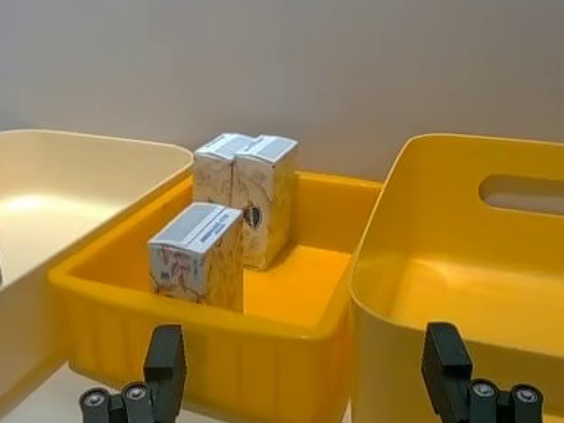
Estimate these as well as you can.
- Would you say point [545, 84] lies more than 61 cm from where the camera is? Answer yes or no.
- No
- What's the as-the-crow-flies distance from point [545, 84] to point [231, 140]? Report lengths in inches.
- ~9.9 in
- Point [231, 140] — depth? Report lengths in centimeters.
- 49.7 cm.
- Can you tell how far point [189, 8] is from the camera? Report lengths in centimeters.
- Somewhere near 51.4 cm.
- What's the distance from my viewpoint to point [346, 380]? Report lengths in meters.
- Depth: 0.346 m.
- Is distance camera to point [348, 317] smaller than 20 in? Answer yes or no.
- Yes
